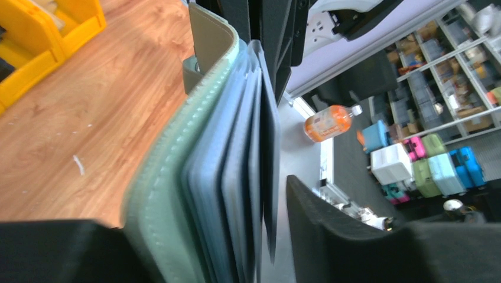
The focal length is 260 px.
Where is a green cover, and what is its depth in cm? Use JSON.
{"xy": [428, 190], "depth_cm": 372.7}
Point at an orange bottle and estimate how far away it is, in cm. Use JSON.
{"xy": [329, 123], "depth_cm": 90.9}
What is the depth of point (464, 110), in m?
4.046
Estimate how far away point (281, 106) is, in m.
0.914
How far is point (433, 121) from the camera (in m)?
4.207
